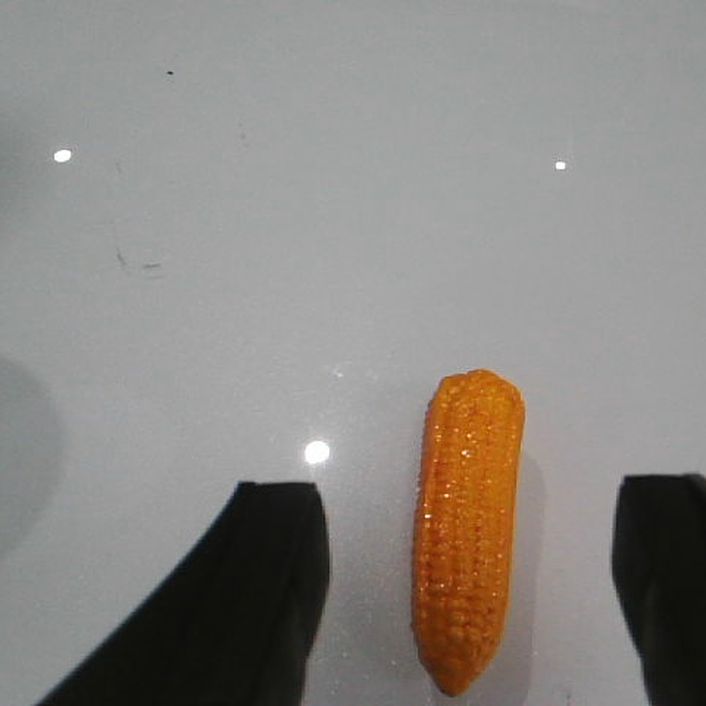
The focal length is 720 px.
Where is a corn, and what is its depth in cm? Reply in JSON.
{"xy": [462, 552], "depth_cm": 28.2}
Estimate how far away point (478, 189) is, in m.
0.48
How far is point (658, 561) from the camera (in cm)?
9.4
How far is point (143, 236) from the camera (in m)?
0.45
